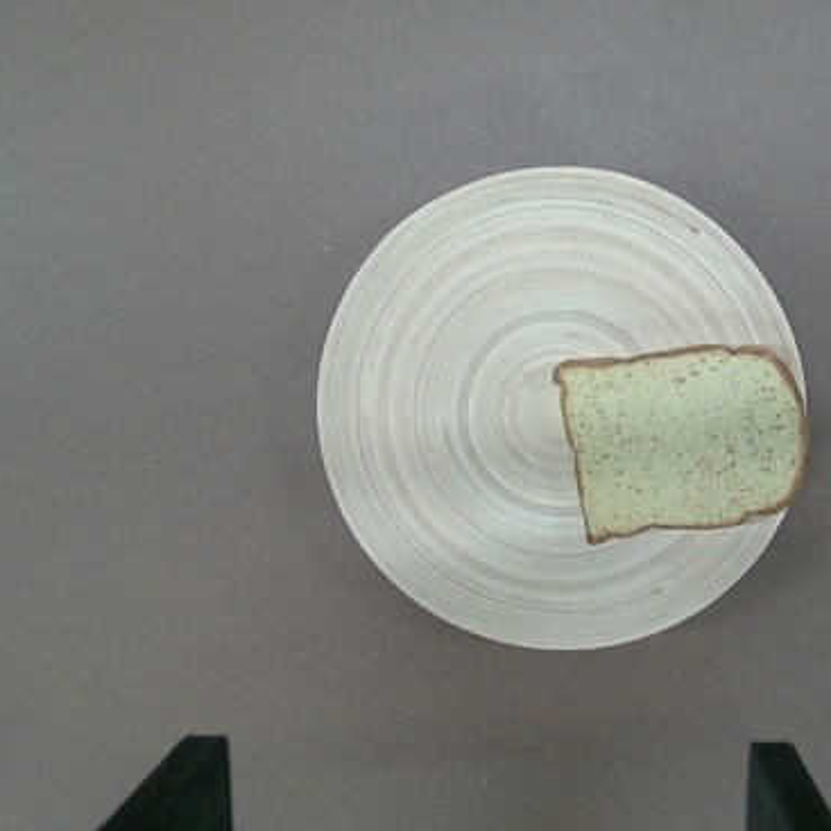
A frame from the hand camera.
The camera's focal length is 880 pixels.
the bread near (689, 438) measured width:
5.5in
depth of the plate near (528, 270):
21.0in
viewer distance to the bread near (689, 438):
20.6in
